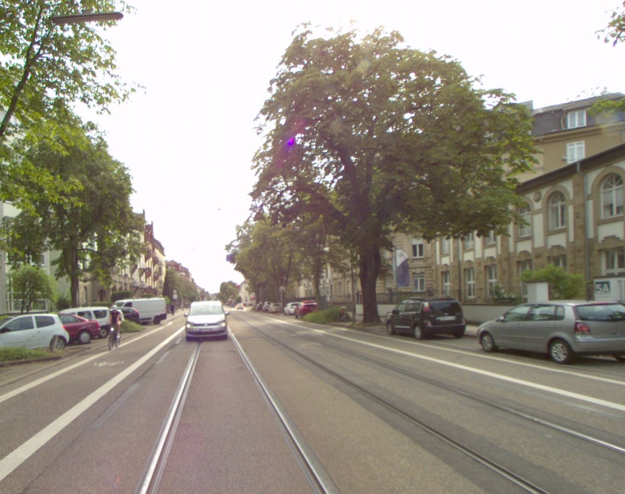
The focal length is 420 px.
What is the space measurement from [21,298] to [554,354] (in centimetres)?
2881

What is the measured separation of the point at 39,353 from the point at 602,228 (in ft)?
85.1

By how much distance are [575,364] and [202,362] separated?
913cm

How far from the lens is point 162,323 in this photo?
113 ft

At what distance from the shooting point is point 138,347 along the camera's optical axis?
15620mm

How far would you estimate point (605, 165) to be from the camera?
24.9 meters

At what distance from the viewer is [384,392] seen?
7794mm

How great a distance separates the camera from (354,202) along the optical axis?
958 inches

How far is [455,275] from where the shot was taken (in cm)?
3667

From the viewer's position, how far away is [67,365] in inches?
431

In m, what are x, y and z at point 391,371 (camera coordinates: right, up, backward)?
(1.69, -2.88, -10.18)

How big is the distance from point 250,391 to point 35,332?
9816 mm

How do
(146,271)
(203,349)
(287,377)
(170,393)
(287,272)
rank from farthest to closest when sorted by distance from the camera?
(146,271), (287,272), (203,349), (287,377), (170,393)

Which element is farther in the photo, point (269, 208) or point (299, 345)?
point (269, 208)

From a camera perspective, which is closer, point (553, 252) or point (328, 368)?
point (328, 368)

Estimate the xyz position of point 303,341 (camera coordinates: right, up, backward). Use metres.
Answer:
(-0.50, -3.85, -17.30)

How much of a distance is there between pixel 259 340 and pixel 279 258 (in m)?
33.0

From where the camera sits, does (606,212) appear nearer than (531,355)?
No

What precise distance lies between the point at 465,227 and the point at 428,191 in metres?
5.49

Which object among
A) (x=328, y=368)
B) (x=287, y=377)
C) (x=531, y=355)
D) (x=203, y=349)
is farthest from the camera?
(x=203, y=349)

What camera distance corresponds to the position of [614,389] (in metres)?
8.88

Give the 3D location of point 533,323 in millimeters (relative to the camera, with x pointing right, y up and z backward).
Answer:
(5277, -2024, -12195)

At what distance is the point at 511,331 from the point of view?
497 inches
